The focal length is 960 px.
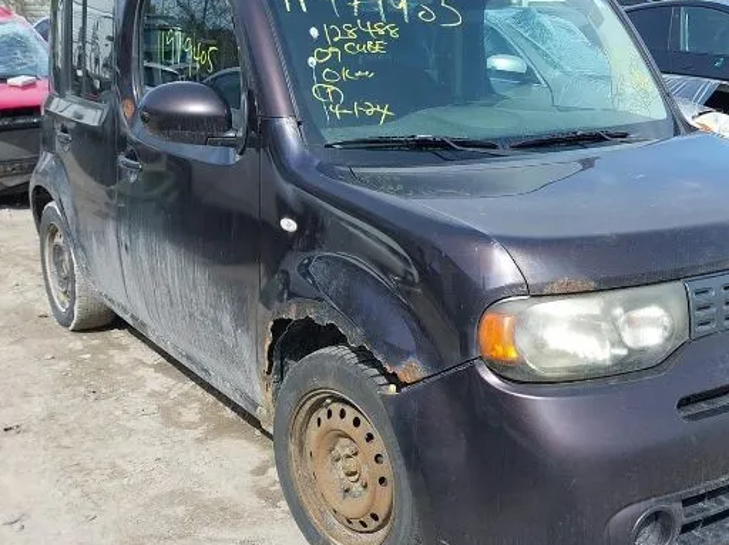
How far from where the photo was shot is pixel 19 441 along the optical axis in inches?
170

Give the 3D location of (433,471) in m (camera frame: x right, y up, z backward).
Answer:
(0.18, -0.52, -2.51)

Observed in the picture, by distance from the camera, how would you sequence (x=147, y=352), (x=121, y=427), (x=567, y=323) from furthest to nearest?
(x=147, y=352) > (x=121, y=427) > (x=567, y=323)

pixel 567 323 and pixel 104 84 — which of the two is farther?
pixel 104 84

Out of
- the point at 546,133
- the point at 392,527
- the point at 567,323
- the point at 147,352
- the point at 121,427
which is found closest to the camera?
the point at 567,323

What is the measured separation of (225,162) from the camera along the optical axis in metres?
3.41

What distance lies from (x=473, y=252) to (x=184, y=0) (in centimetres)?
195

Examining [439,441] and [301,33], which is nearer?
[439,441]

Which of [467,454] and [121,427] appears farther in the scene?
[121,427]

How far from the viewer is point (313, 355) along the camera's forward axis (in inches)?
118

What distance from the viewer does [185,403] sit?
4.61 m

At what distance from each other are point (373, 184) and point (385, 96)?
516 mm

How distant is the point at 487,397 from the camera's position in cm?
237

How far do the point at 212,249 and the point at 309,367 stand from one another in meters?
0.77

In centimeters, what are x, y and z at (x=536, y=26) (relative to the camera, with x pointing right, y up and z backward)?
(68, 98, -376)

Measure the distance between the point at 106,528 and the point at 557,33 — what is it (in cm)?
254

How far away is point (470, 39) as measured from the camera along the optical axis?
3.51 meters

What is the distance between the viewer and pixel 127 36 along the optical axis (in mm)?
4193

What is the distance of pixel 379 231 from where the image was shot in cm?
268

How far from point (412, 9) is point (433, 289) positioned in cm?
138

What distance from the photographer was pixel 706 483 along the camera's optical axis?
2.43 meters

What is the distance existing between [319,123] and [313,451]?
107cm

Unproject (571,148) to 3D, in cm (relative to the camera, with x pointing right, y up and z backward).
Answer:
(71, 43, -324)
